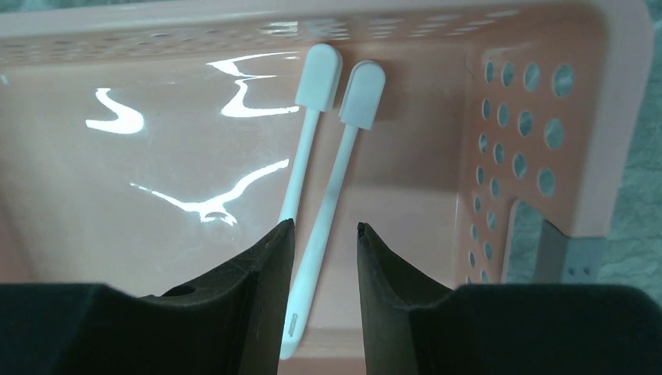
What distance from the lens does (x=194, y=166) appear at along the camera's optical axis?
0.179m

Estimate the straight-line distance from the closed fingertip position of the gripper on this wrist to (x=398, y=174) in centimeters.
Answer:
5.1

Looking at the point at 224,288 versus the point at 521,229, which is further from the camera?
the point at 521,229

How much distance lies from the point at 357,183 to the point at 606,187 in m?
0.108

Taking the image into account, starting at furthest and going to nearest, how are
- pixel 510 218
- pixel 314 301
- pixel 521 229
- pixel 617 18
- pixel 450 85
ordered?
pixel 314 301, pixel 521 229, pixel 450 85, pixel 510 218, pixel 617 18

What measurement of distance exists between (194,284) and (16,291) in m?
0.048

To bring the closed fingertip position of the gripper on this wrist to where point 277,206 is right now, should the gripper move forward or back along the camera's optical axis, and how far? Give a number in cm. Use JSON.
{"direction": "forward", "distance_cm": 3.5}

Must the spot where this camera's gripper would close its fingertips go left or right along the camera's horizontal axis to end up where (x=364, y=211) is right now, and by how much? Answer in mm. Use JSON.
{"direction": "right", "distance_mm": 21}

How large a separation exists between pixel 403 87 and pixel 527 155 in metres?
0.067

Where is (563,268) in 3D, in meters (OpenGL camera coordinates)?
(0.066, -0.024, -0.098)

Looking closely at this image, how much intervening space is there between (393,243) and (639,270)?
141 mm

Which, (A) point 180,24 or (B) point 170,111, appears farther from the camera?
(B) point 170,111

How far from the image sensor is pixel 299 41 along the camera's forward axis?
0.139 meters

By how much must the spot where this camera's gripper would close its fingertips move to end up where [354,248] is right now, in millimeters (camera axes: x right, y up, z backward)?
(15, -17, -42)

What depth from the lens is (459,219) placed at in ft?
0.594

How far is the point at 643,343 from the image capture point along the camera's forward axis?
3.0 centimetres

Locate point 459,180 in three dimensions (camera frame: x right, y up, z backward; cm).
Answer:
(6.3, 0.3, -17.4)

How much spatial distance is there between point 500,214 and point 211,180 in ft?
0.464

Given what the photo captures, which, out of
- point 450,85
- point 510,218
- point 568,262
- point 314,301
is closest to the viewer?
point 568,262

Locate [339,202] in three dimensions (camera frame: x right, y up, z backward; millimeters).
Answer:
(1, -9, -182)

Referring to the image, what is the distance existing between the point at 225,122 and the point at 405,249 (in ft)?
0.387

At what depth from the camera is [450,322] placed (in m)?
0.035

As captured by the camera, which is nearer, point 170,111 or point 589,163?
point 589,163

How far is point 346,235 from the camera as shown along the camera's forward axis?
7.43 inches

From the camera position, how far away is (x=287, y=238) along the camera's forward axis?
127 millimetres

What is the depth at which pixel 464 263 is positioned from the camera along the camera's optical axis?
18.0 centimetres

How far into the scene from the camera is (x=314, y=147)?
17.2cm
